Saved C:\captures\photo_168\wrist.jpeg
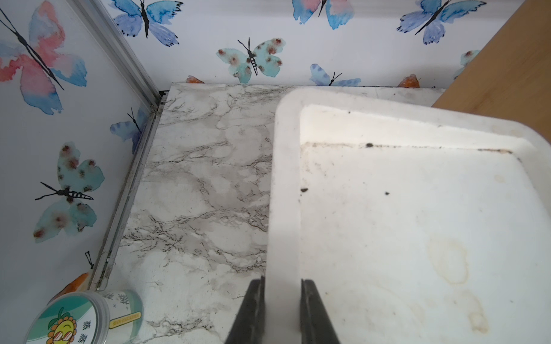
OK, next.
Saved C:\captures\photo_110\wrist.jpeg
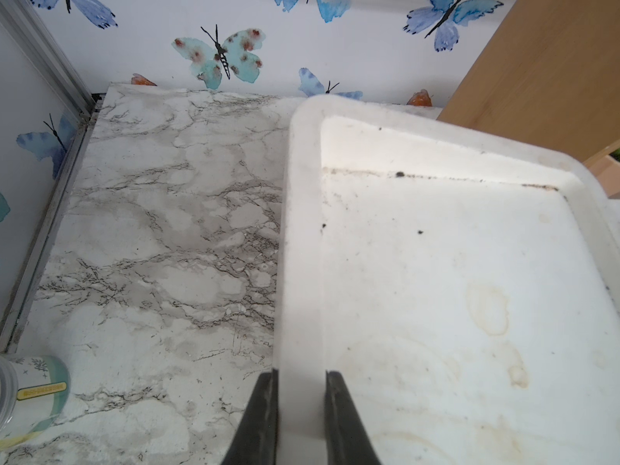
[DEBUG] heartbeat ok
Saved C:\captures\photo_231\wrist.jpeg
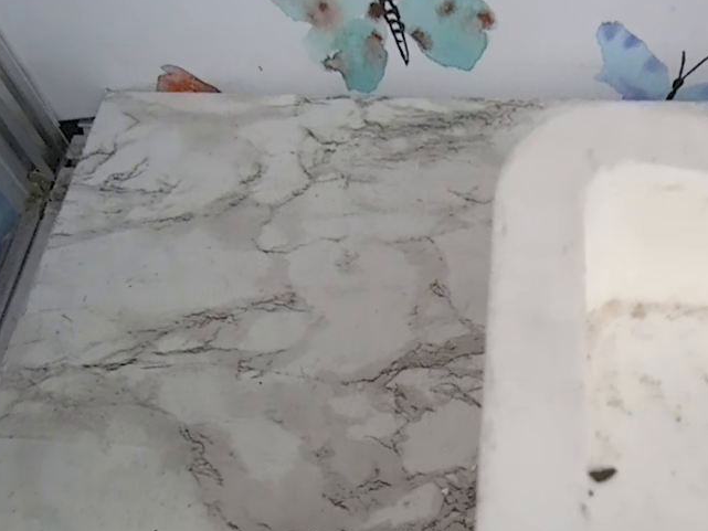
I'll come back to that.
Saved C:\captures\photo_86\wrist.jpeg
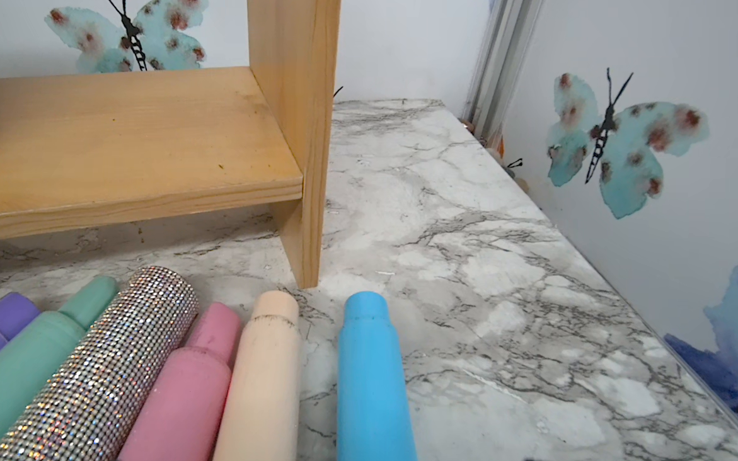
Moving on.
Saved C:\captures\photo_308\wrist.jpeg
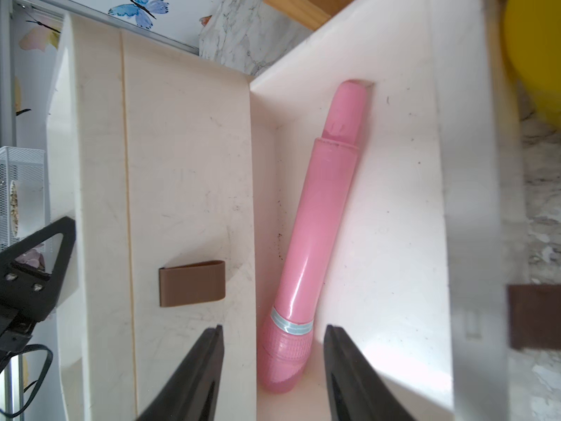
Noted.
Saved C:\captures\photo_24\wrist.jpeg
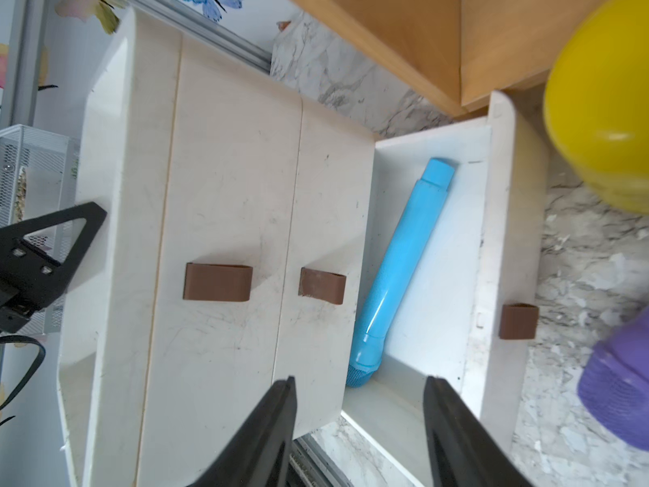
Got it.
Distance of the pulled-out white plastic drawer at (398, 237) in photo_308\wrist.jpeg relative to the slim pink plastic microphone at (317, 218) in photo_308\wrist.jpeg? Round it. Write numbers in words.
five centimetres
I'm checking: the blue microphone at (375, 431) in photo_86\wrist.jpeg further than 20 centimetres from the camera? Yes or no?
no
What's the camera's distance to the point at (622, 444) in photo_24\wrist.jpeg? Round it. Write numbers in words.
fifteen centimetres
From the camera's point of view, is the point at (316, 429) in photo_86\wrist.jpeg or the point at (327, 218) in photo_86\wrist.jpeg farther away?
the point at (327, 218) in photo_86\wrist.jpeg
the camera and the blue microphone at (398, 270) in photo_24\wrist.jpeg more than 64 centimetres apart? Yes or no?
no
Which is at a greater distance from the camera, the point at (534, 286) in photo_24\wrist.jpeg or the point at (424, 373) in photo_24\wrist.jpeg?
the point at (424, 373) in photo_24\wrist.jpeg
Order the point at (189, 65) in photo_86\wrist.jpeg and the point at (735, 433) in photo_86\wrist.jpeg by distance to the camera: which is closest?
the point at (735, 433) in photo_86\wrist.jpeg
